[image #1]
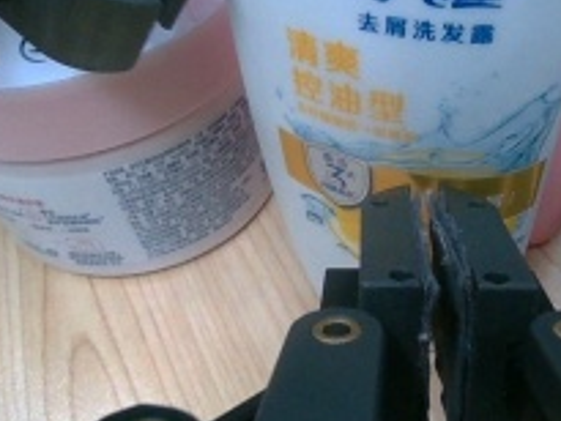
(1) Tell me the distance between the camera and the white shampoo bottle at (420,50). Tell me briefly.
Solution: 8.9 centimeters, roughly.
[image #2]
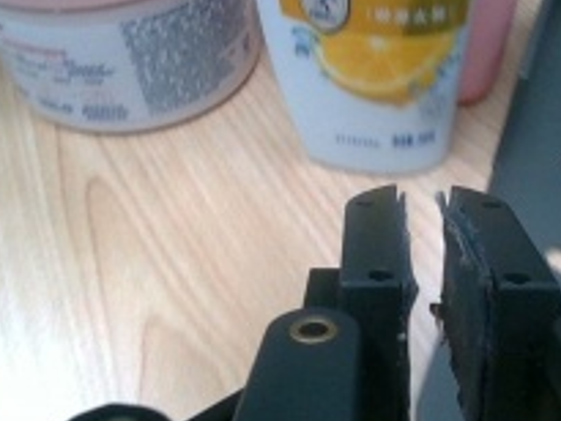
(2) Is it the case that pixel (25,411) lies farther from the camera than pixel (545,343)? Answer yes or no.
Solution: Yes
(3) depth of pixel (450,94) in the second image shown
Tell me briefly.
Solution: Around 17.0 centimeters.
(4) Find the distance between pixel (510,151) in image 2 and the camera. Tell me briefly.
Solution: It's about 19.2 centimeters away.
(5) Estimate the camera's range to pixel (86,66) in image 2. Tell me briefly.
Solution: 18.9 centimeters or so.
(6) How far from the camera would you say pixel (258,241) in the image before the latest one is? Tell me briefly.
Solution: Maybe 18.1 centimeters.
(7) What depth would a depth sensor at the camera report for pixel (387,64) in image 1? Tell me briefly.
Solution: Around 9.2 centimeters.
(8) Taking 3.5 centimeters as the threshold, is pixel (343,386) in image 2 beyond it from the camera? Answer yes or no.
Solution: Yes
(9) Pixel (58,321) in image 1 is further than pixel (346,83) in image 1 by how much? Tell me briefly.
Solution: 7.6 centimeters behind.
